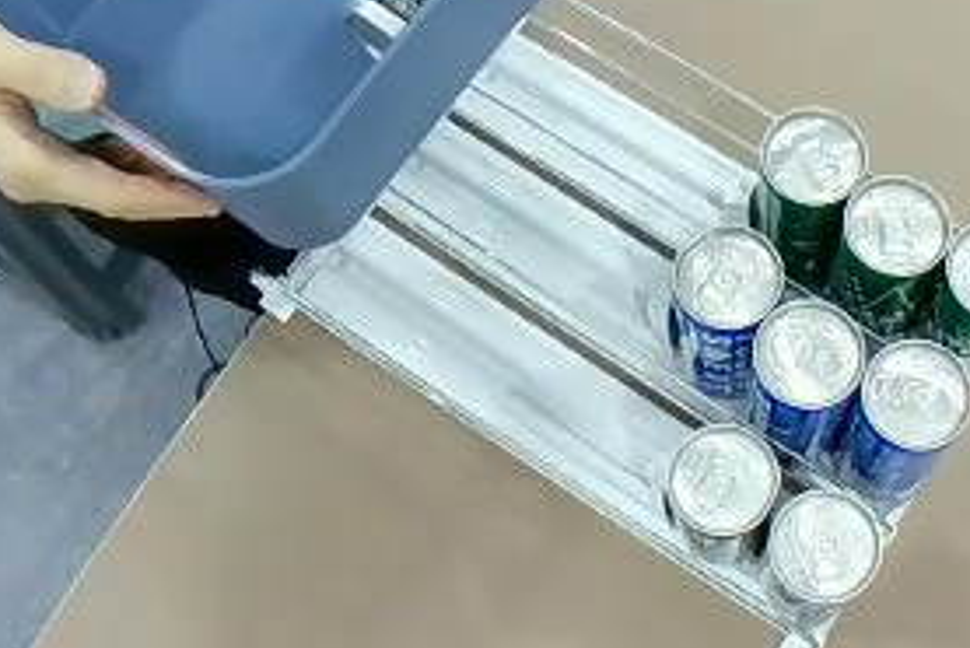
Estimate the distance from the camera to the dark can at pixel column 898, row 218.
A. 89.2 cm B. 58.4 cm
Answer: B.
Measured side to side, is the dark can at pixel column 898, row 218 larger than 3 cm?
A. No B. Yes
Answer: B.
